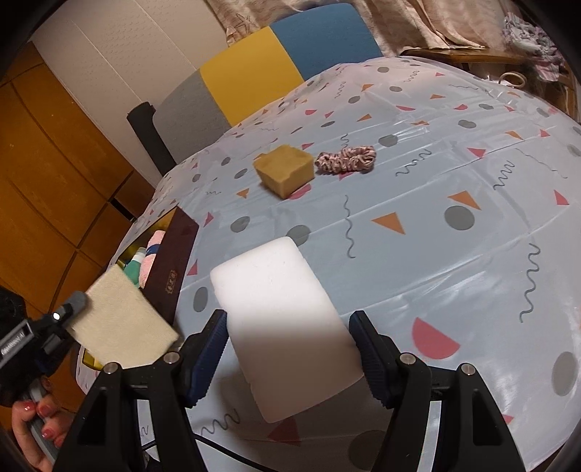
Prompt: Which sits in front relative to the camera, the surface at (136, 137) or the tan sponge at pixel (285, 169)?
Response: the tan sponge at pixel (285, 169)

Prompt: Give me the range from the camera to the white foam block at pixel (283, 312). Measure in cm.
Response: 11.0 cm

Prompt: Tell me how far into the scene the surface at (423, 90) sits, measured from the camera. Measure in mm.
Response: 297 mm

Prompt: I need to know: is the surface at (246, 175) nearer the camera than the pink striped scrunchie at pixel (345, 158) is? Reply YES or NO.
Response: NO

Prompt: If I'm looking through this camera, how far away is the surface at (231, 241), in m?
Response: 0.288 m

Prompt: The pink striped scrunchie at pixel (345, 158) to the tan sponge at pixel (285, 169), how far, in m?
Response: 0.079 m

